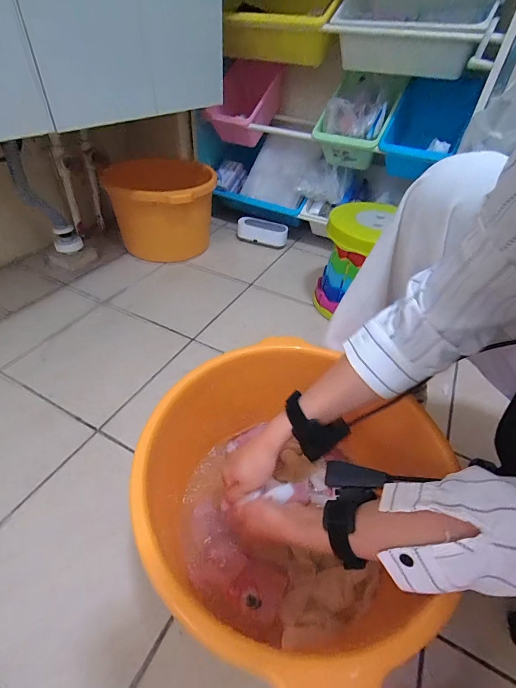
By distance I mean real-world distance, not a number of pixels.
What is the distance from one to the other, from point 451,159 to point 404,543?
0.370m

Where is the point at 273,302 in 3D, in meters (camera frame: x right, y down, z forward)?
(0.046, -0.122, 0.970)

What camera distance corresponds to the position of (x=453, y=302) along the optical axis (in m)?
0.310

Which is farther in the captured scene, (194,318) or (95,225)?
(95,225)

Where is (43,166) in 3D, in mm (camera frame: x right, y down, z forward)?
(-630, -519, 969)

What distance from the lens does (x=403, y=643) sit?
0.834 feet

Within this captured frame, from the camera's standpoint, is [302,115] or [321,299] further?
[302,115]

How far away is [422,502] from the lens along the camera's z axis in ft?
0.962

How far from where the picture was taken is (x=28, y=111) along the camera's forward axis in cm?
66.6

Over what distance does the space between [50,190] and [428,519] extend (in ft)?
4.109

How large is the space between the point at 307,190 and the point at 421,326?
92.6 centimetres

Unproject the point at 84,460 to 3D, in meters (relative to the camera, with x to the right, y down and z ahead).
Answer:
(-0.312, 0.209, 0.593)

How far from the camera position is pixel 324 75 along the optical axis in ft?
3.775

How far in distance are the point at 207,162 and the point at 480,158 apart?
3.677ft

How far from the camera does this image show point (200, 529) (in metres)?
0.469

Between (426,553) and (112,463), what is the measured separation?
50.4cm

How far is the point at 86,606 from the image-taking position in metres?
0.438

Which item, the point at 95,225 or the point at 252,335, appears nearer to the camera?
the point at 252,335

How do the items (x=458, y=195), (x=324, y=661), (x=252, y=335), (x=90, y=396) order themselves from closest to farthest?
(x=324, y=661)
(x=458, y=195)
(x=90, y=396)
(x=252, y=335)

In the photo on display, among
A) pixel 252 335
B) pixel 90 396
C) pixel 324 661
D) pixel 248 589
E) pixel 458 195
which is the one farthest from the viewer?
pixel 252 335

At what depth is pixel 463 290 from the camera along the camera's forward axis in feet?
0.985

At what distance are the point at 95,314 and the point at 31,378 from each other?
0.784 ft

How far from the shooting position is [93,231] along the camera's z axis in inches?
48.05
